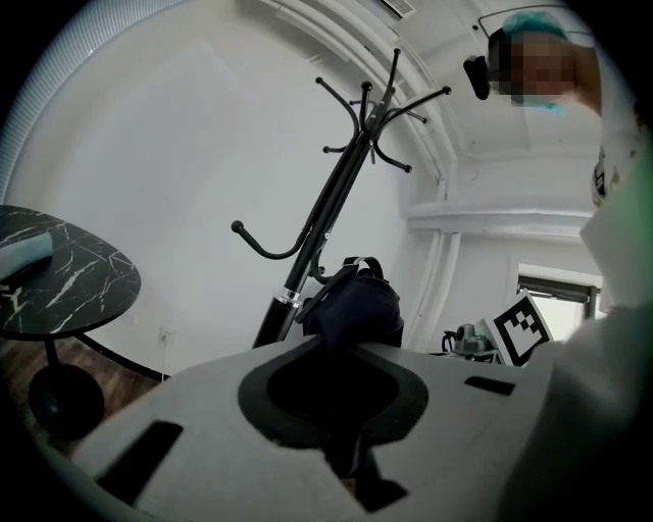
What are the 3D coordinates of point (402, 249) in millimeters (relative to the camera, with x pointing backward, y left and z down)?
(-1590, -826, -115)

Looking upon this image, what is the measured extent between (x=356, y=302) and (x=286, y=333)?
0.201 m

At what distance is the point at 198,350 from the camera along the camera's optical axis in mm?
644

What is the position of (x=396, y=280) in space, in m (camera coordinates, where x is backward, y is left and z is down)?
(-1.557, -0.739, 0.227)

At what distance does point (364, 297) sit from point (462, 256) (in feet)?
5.546

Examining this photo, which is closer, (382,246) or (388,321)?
(388,321)

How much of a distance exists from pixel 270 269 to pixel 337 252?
48.7 cm

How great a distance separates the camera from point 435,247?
1.378 metres

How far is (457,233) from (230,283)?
75.97 inches

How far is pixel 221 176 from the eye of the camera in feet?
2.146

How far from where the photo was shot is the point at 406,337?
1.220 m

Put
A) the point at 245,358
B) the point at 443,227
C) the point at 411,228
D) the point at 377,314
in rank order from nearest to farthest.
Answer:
the point at 245,358
the point at 377,314
the point at 443,227
the point at 411,228

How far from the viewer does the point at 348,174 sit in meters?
0.276

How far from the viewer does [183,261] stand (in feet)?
1.964

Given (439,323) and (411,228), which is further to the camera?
(411,228)

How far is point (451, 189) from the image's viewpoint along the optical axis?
1170 mm

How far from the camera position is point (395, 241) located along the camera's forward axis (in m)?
1.504

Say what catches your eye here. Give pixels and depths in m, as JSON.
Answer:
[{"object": "coat rack", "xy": [336, 203], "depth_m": 0.265}, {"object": "cap", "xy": [351, 312], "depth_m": 0.105}]
